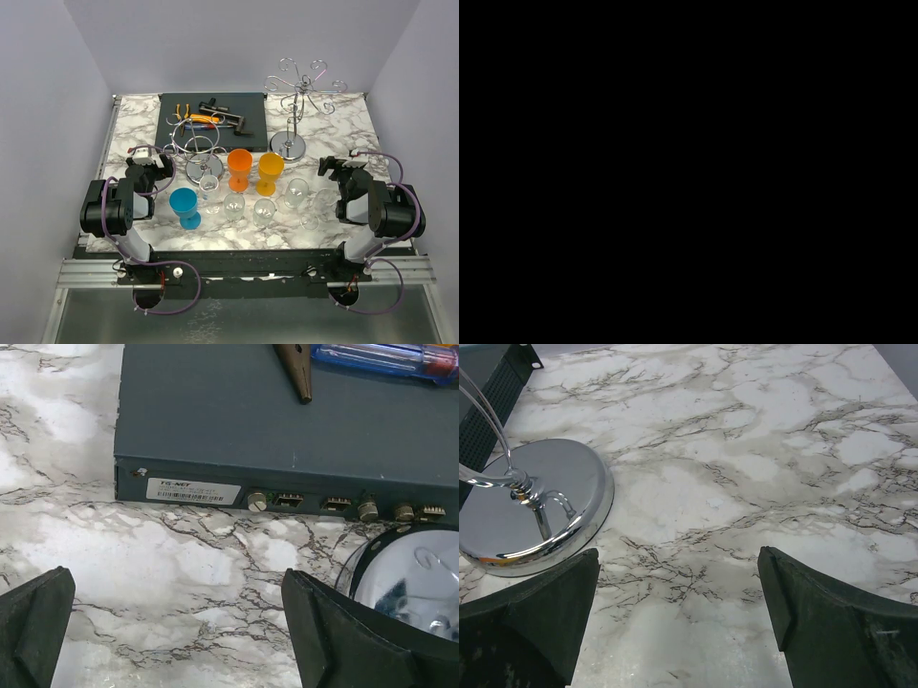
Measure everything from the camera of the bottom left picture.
The left/right gap between the gripper fingers and the screwdriver at (391, 353) measures 12.8 cm to the right.
Looking through the camera, the screwdriver at (391, 353) is about 22.7 cm away.
